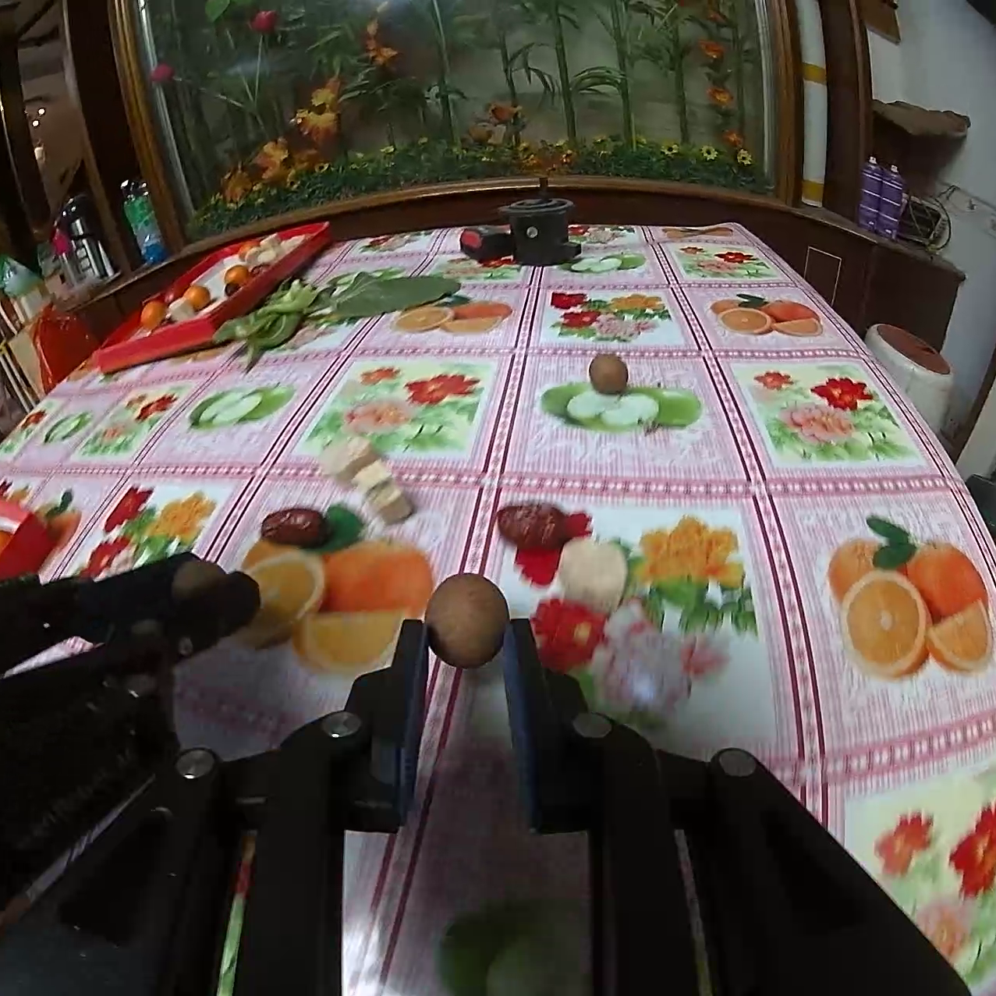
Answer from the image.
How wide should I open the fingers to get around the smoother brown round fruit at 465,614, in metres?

roughly 0.021 metres

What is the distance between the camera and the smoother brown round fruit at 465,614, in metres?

I'd estimate 0.115 metres.

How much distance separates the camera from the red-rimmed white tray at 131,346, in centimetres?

It's about 36.3 centimetres away.

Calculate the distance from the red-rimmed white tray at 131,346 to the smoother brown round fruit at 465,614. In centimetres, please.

Close to 44.5 centimetres.

